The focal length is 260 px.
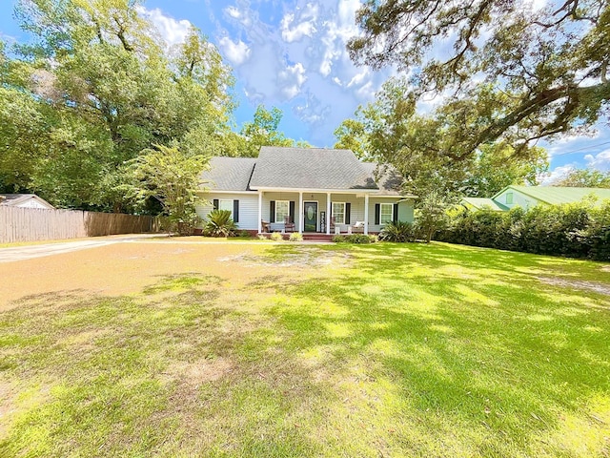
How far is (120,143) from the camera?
17594 mm

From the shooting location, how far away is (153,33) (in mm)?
19375

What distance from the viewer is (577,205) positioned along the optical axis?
1062 cm

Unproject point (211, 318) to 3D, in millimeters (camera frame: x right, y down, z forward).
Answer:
(-1314, 1247, 3666)

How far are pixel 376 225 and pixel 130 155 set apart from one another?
16.8 metres

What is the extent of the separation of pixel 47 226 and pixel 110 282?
457 inches

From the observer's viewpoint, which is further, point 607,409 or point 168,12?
point 168,12

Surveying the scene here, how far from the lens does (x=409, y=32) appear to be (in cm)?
865

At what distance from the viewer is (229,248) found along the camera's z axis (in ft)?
35.4

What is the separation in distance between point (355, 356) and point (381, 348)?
34 cm

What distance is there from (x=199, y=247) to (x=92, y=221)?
30.9ft

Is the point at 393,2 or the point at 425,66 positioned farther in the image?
the point at 425,66

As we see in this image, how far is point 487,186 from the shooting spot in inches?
1294

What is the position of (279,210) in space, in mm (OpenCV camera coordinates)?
(-1630, -1199, 16906)

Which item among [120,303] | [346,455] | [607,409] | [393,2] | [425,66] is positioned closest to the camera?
[346,455]

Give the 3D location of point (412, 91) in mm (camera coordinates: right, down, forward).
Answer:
(4573, -5873, 11172)

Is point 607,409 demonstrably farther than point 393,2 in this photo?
No

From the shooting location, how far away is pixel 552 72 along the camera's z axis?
345 inches

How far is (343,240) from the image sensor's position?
14.1 meters

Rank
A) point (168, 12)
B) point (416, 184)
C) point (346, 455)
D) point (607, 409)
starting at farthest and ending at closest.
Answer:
point (168, 12)
point (416, 184)
point (607, 409)
point (346, 455)

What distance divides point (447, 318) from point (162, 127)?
20.7 m

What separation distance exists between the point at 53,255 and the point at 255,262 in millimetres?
6733

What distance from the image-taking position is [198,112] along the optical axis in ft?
62.6
